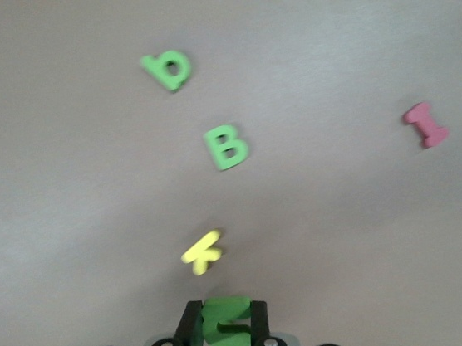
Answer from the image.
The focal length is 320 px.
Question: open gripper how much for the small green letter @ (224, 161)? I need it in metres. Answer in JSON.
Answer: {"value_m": 0.024}

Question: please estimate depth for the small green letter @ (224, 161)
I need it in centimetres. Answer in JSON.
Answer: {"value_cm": 24.2}

